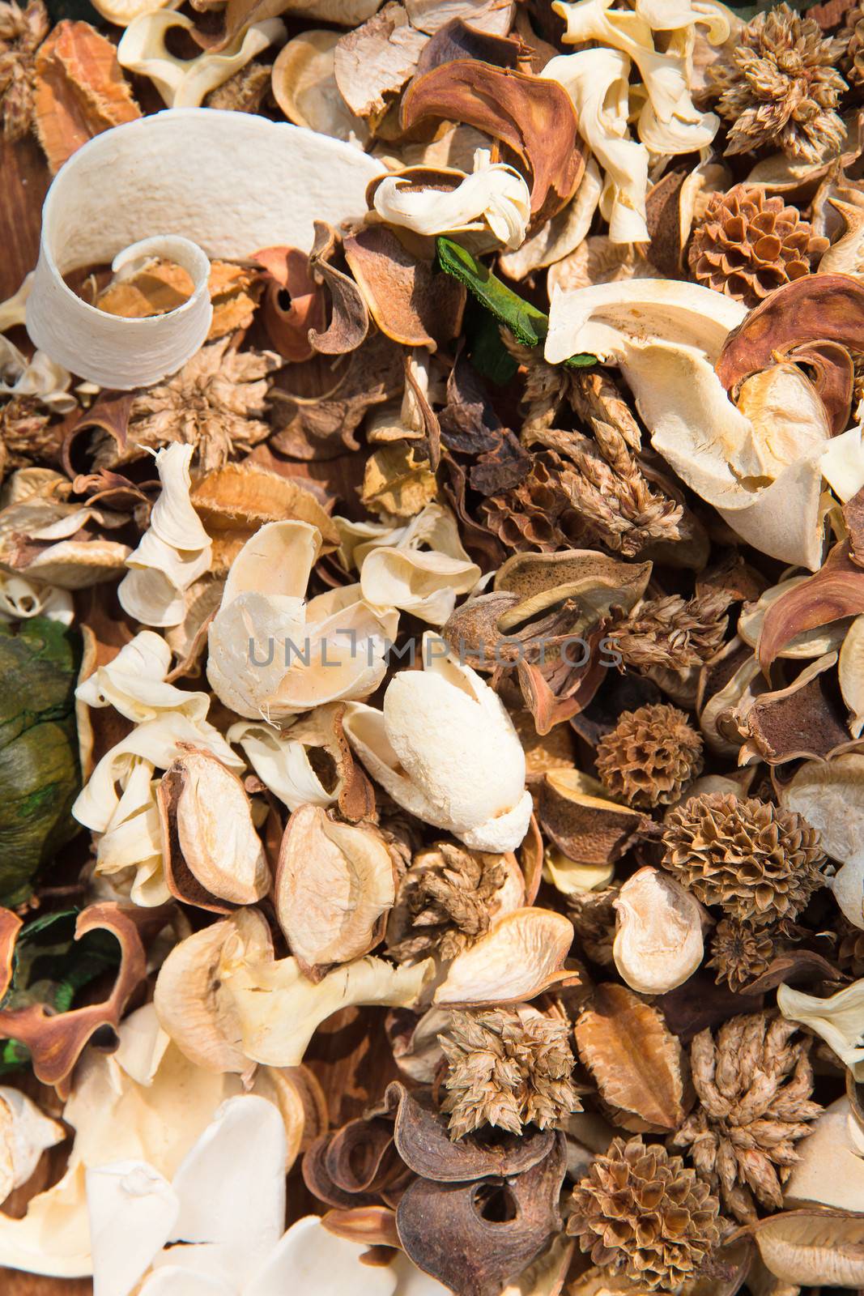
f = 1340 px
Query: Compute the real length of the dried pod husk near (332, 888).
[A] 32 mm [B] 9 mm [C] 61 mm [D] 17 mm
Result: A
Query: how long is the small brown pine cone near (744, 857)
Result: 30 mm
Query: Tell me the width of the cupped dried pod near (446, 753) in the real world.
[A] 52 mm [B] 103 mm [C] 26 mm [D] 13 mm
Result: C
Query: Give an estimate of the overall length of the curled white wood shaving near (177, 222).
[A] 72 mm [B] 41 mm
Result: A
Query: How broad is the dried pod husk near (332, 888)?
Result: 23 mm
